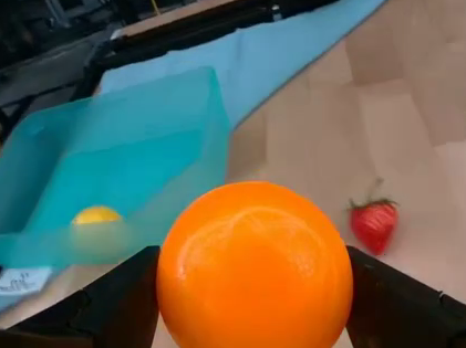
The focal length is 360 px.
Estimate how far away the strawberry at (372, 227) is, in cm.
22.4
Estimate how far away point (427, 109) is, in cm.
31.2
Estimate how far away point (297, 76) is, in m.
0.411
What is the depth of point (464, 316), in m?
0.065
